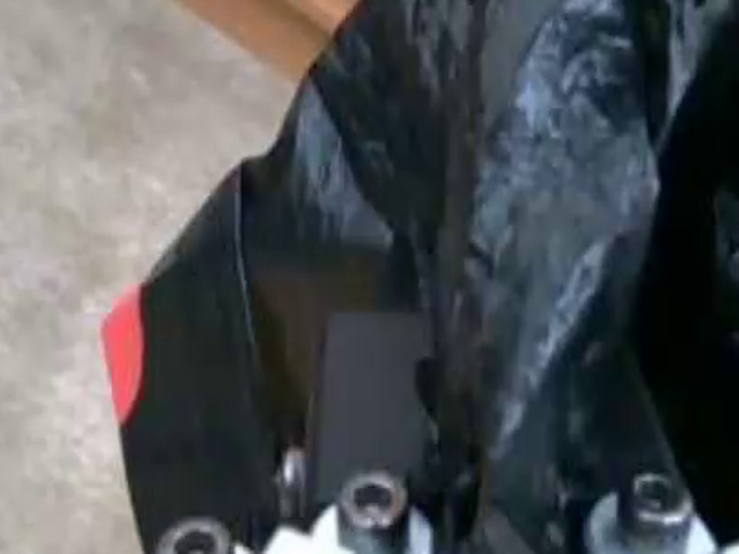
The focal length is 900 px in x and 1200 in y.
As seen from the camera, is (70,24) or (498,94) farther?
(70,24)

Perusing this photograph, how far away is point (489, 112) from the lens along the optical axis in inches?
4.42

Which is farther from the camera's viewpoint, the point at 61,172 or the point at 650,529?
the point at 61,172

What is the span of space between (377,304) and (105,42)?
2.098ft

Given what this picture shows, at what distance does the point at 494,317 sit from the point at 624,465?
19 millimetres

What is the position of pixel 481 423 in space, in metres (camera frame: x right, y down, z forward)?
(0.013, 0.012, 0.100)

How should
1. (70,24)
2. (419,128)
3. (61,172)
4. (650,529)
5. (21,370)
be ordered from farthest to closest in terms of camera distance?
(70,24)
(61,172)
(21,370)
(419,128)
(650,529)

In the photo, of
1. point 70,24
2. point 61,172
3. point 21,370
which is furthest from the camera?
point 70,24

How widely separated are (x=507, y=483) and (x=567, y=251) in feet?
0.075

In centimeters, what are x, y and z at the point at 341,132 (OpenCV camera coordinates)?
(-0.5, -1.8, 14.8)

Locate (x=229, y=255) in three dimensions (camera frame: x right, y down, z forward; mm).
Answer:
(-24, -3, 154)

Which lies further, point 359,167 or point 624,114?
point 359,167

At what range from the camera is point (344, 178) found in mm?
145

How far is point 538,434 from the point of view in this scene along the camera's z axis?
3.89 inches

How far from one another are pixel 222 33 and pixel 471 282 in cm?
74.3

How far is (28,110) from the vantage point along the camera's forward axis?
2.057 feet

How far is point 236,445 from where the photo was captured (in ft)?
0.480

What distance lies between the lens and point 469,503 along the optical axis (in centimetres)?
9.9

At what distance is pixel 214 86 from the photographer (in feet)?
2.501

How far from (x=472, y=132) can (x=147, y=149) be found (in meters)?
0.581

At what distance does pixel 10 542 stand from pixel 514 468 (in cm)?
39.9

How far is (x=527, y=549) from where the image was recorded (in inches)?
3.71

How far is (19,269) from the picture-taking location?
539 millimetres
